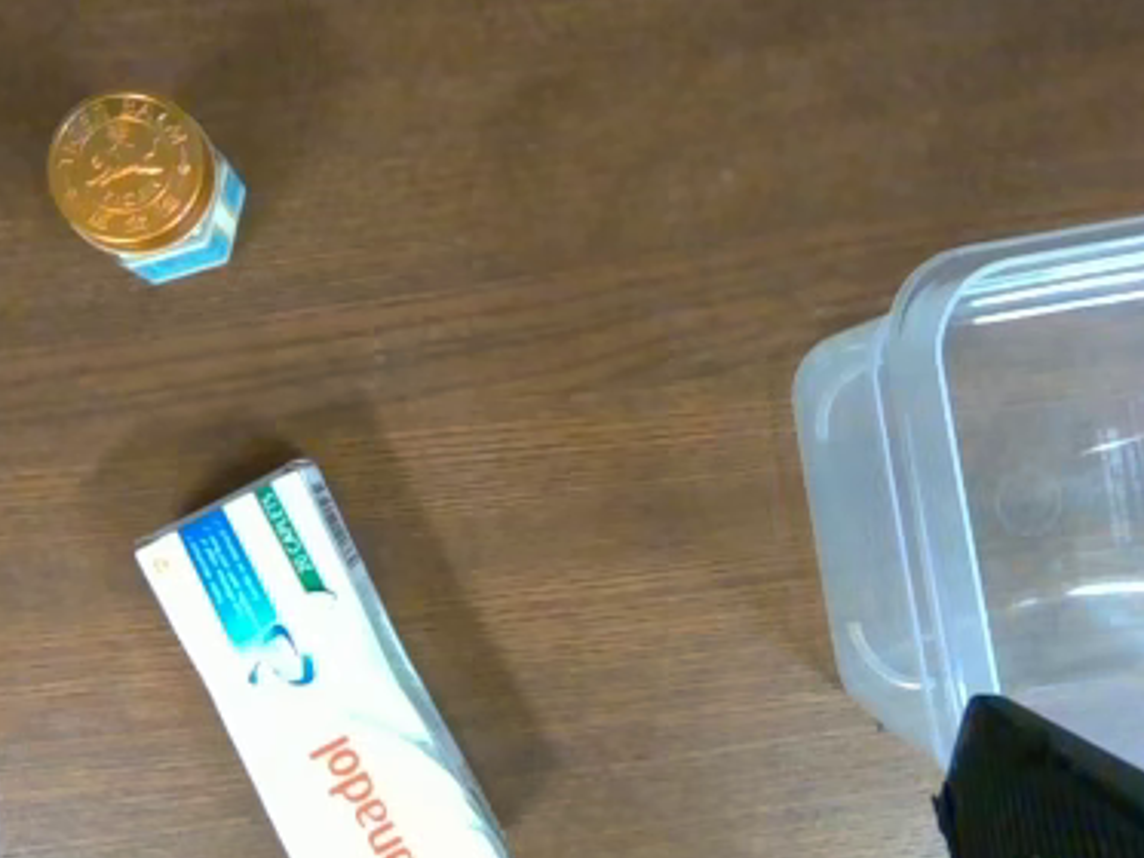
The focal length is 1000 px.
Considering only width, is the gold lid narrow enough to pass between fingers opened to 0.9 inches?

no

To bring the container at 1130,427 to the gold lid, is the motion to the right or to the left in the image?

left

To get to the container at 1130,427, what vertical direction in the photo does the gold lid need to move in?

down

